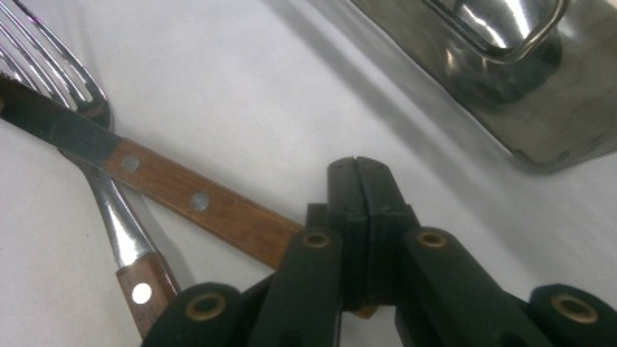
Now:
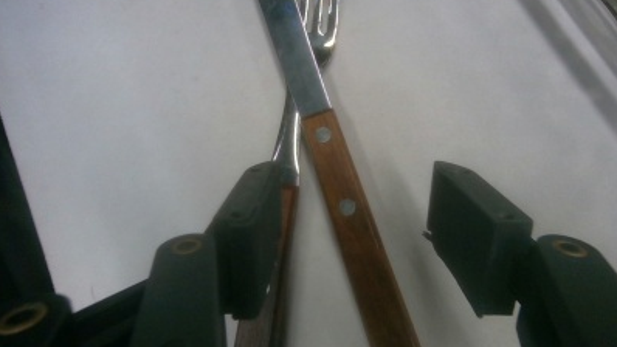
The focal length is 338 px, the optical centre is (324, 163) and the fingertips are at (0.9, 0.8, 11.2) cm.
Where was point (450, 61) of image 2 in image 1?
[240, 114]
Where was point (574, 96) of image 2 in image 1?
[372, 126]
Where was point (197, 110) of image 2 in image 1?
out of view
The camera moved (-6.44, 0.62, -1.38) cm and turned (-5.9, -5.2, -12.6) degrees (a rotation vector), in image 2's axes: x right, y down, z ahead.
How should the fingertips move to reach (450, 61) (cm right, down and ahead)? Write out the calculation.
Same point in image 1: (240, 114)
Lens distortion: small
Without the rotation = (240, 114) rotated by (5.9, 5.2, 12.6) degrees = (287, 65)
Shift in x = 287 - 450 = -163 px
Pixels from centre = 287 - 324 = -37 px
Depth = (focal length * move right - pixels from centre * move ahead) / shift = (338 * (-6.44) - (-37) * (-1.38)) / (-163) = (-2176.72 - 51.06) / (-163) = -2227.78 / (-163) = 13.7 cm
Right of the camera = (x - centre x) * depth / focal length = (450 - 324) * 13.7 / 338 = 5.1 cm
Down from the camera = (y - centre y) * depth / focal length = (61 - 163) * 13.7 / 338 = -4.1 cm
Offset = (right, down, depth) - fingertips = (5.1, -4.1, 13.7) - (0.9, 0.8, 11.2) = (4.2, -4.9, 2.5) cm
Between the fingers? no
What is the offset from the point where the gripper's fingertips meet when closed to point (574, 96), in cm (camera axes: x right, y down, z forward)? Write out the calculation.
Same point in image 1: (372, 126)
Lens distortion: small
Without the rotation = (372, 126) rotated by (5.9, 5.2, 12.6) degrees = (416, 105)
Shift in x = 416 - 574 = -158 px
Pixels from centre = 416 - 324 = 92 px
Depth = (focal length * move right - pixels from centre * move ahead) / shift = (338 * (-6.44) - 92 * (-1.38)) / (-158) = (-2176.72 - (-126.96)) / (-158) = -2049.76 / (-158) = 13.0 cm
Right of the camera = (x - centre x) * depth / focal length = (574 - 324) * 13.0 / 338 = 9.6 cm
Down from the camera = (y - centre y) * depth / focal length = (96 - 163) * 13.0 / 338 = -2.6 cm
Offset = (right, down, depth) - fingertips = (9.6, -2.6, 13.0) - (0.9, 0.8, 11.2) = (8.7, -3.4, 1.8) cm
Between the fingers? no
